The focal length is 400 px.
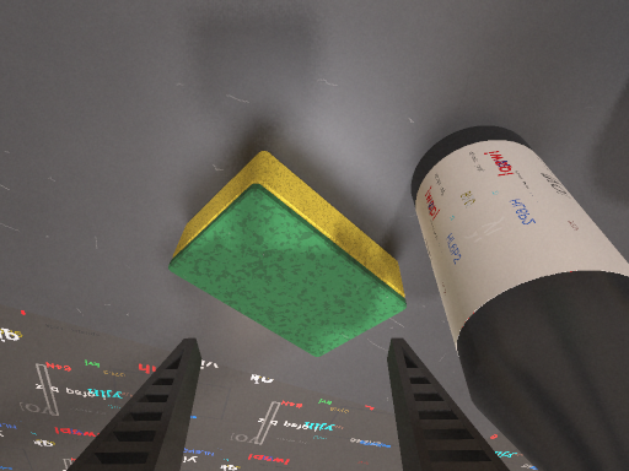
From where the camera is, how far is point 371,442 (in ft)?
1.312

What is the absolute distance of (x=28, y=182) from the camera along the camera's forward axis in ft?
0.688

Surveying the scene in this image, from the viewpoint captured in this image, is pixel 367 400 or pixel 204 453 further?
pixel 204 453

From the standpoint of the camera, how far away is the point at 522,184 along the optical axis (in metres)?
0.146

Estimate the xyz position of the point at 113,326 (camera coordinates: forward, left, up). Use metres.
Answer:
(0.287, 0.143, -0.065)

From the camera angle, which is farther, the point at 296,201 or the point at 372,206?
the point at 372,206

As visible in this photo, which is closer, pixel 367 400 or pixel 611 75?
pixel 611 75

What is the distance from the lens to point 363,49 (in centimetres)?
16.5

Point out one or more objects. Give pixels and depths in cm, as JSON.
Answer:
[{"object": "sponge", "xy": [289, 260], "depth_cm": 19.3}, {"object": "bottle", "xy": [528, 299], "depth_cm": 11.1}]

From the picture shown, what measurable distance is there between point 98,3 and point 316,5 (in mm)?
84

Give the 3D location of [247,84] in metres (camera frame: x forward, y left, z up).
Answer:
(0.175, 0.029, 0.066)

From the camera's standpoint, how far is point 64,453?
0.433 meters

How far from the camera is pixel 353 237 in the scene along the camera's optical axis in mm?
210

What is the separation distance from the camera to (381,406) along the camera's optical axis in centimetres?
35.2

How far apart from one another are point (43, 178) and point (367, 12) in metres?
0.178

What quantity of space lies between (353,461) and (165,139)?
0.391 m

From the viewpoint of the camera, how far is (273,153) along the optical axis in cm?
19.6

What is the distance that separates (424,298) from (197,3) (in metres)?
0.205
